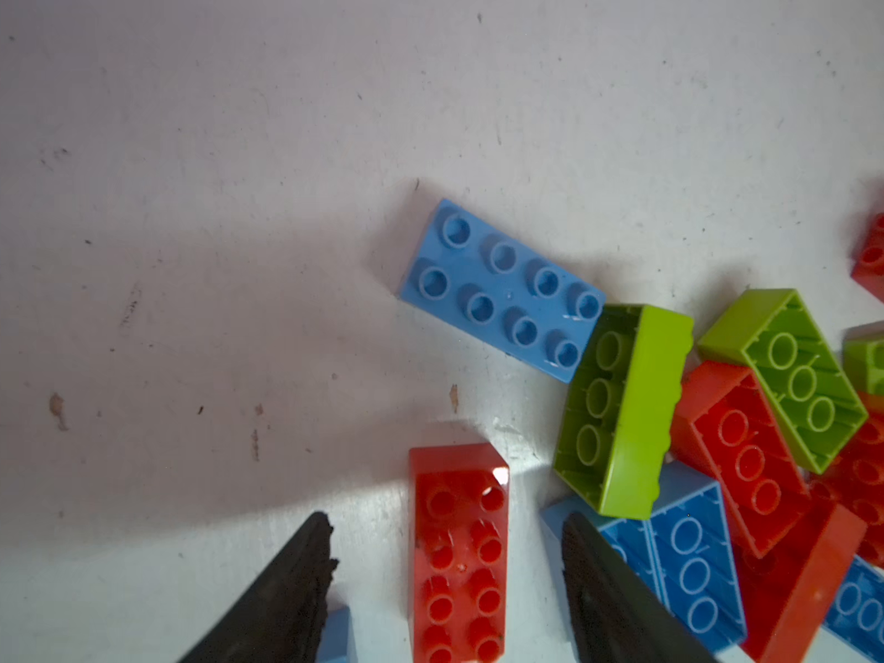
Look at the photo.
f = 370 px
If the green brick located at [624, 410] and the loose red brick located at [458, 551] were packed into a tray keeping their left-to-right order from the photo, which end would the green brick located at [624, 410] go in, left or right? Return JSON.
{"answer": "right"}
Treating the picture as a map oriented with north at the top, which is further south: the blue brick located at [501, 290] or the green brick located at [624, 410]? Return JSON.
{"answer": "the green brick"}
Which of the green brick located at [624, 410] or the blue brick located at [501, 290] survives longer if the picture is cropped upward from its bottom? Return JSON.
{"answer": "the blue brick"}
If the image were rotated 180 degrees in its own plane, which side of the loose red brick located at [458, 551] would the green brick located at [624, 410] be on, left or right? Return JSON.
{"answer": "left"}
